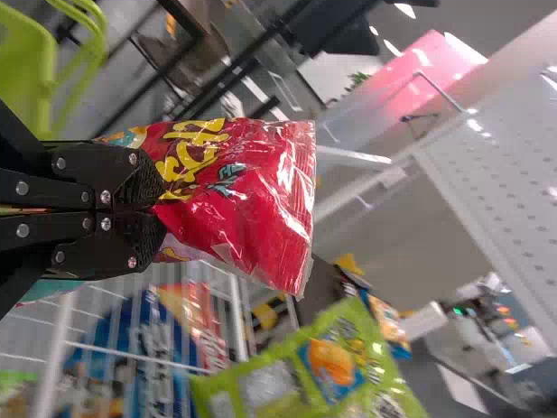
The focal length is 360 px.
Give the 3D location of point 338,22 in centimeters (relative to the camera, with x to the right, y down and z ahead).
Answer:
(29.3, -90.8, 170.5)

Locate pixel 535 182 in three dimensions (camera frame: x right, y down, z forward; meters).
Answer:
(0.270, -0.028, 0.364)

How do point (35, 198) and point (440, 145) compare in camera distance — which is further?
point (440, 145)

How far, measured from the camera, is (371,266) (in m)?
1.755

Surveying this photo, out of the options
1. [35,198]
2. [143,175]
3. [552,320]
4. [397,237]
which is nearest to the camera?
[35,198]

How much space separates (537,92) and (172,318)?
0.540 m

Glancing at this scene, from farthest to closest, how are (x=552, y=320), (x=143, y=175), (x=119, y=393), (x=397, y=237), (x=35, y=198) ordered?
(x=397, y=237) → (x=119, y=393) → (x=552, y=320) → (x=143, y=175) → (x=35, y=198)

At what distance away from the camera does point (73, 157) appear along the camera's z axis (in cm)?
12.0

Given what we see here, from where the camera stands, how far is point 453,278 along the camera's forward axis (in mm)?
1919

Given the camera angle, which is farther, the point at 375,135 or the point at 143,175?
the point at 375,135

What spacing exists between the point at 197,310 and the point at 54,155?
42.5 cm

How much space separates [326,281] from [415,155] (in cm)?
102.0

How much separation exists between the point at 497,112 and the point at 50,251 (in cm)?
48.8

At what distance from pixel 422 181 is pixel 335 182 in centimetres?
52.9

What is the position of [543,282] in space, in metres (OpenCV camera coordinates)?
(0.243, 0.068, 0.319)

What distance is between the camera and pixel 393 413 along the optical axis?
1.193ft

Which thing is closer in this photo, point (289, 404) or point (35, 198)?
point (35, 198)

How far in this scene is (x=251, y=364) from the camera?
0.394 metres

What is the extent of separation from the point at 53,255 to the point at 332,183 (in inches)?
78.89

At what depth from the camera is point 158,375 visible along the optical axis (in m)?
0.435

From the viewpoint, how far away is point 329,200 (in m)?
0.533

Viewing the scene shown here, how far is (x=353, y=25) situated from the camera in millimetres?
1711

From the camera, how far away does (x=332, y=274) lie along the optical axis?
152.7 centimetres
